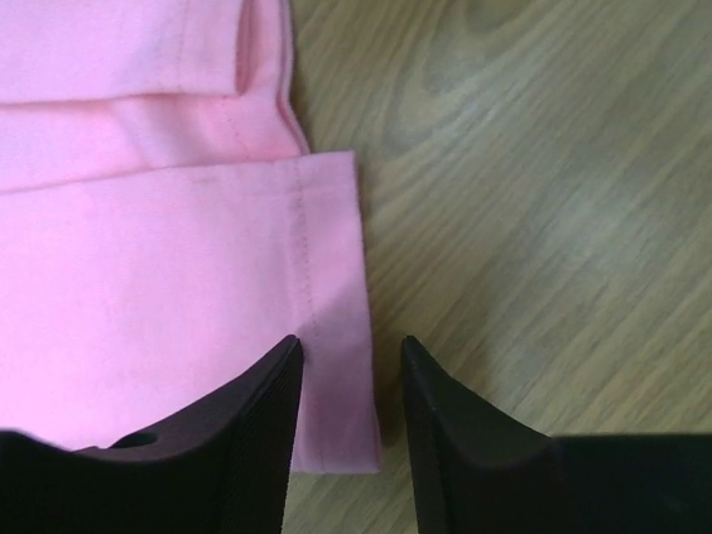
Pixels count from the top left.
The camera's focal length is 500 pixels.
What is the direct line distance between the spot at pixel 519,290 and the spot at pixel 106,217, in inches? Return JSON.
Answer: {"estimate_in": 5.2}
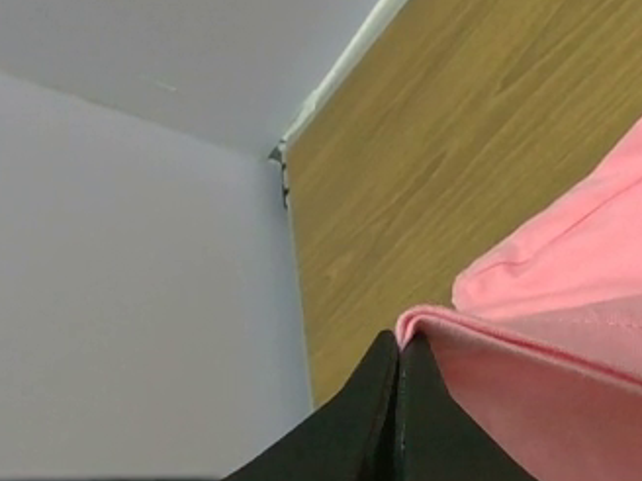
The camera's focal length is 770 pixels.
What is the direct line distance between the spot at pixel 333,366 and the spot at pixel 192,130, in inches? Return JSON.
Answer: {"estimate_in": 11.1}
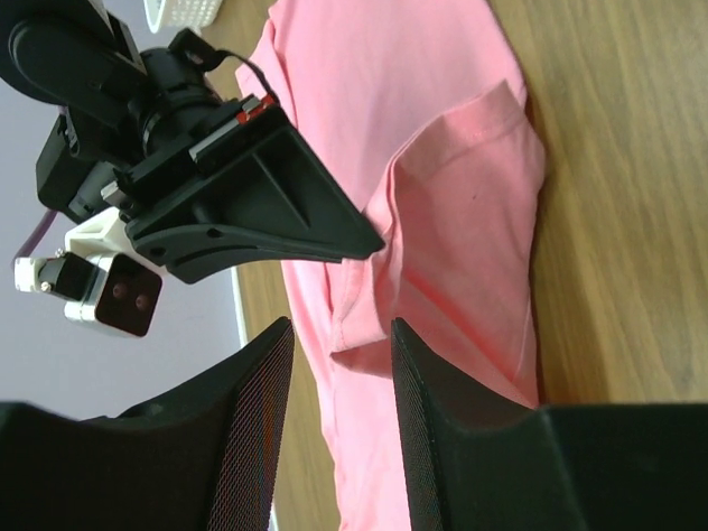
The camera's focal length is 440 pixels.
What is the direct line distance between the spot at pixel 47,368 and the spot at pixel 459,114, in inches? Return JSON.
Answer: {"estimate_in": 24.8}
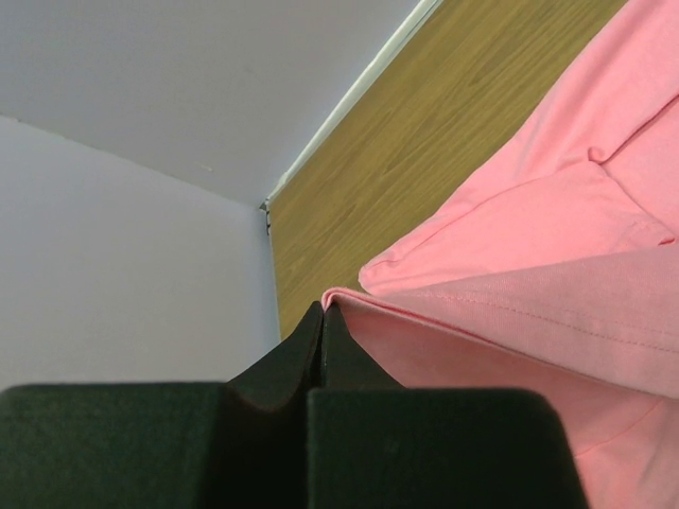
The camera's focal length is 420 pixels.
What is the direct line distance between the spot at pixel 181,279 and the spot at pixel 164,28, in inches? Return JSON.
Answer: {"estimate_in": 12.1}
